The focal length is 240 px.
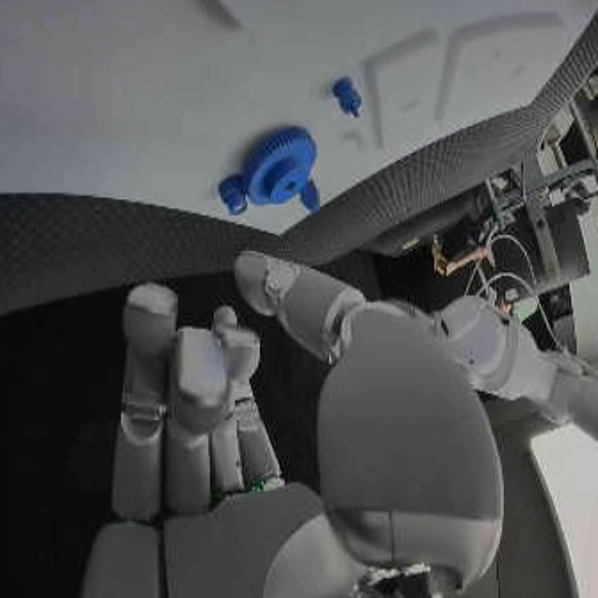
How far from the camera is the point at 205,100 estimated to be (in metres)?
0.108

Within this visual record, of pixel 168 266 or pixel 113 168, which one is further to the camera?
pixel 168 266

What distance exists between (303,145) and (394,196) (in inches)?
12.18

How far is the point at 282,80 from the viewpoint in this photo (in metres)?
0.119

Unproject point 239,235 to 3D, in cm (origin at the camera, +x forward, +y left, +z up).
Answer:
(29.7, 7.4, 6.5)

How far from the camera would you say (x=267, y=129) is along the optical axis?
151mm

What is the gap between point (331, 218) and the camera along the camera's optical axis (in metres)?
0.395

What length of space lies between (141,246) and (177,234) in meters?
0.036

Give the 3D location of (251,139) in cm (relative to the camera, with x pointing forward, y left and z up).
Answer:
(15.4, 3.1, 8.9)

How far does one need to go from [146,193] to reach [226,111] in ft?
0.233

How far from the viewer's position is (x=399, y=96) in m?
0.156

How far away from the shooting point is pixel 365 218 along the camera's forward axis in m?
0.473

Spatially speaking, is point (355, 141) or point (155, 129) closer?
point (155, 129)

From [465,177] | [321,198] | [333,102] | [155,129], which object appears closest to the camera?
[155,129]

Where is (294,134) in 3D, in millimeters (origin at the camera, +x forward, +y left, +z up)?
(155, 2, 91)

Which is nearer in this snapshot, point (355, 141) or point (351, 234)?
point (355, 141)

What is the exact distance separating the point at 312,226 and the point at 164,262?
0.767ft

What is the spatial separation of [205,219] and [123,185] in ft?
0.334

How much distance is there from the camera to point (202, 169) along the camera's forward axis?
0.511ft

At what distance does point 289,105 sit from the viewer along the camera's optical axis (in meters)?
0.139

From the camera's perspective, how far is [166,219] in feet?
0.616

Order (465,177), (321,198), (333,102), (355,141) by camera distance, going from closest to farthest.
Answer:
(333,102) → (355,141) → (321,198) → (465,177)

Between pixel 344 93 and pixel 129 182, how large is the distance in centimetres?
14.0
